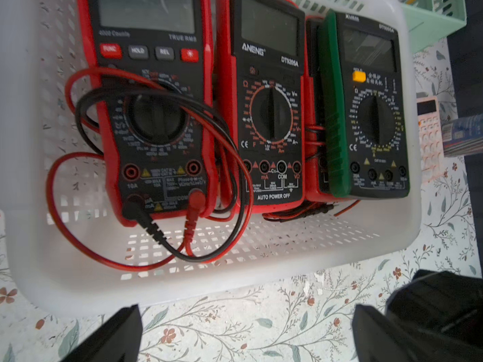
If the hand sits mid-frame, which side of it, left or right, has more room to spare because of the green multimeter? -> left
If a crop mistakenly cut the green multimeter out of the photo, which half was removed, left or right? -> right
If I pad the canvas so the white perforated plastic basket at (67, 284) ends up centred, which side needs no padding, left or right? -> right
